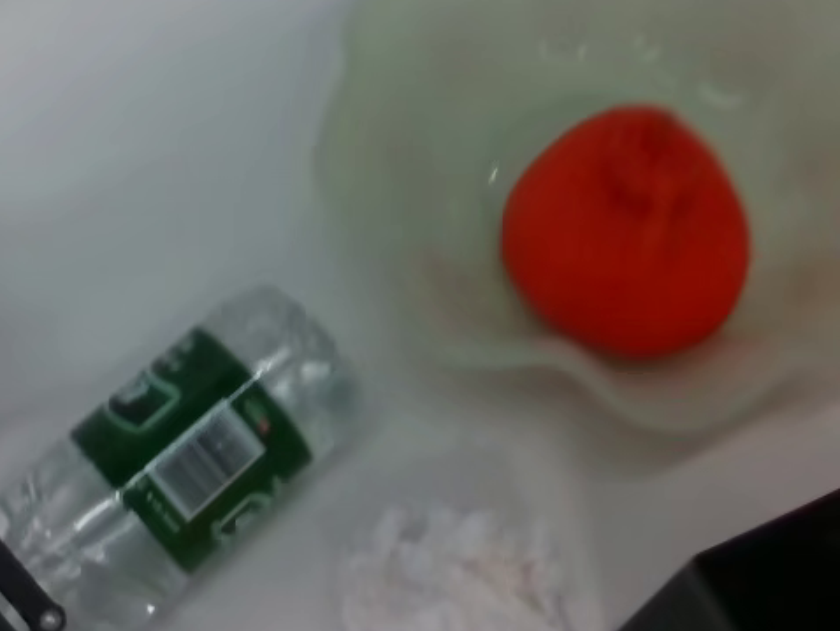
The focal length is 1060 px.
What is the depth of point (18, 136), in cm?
45.1
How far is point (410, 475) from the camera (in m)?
0.36
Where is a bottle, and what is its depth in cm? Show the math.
Pixel: (169, 468)
Endpoints: (107, 401), (232, 539)
Apparent span = √((232 - 107)² + (539 - 401)²) = 186 px
True span ≈ 5.6 cm
Depth = focal length × true span / apparent span = 1060 × 5.6 / 186 = 31.9 cm
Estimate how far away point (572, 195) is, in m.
0.35
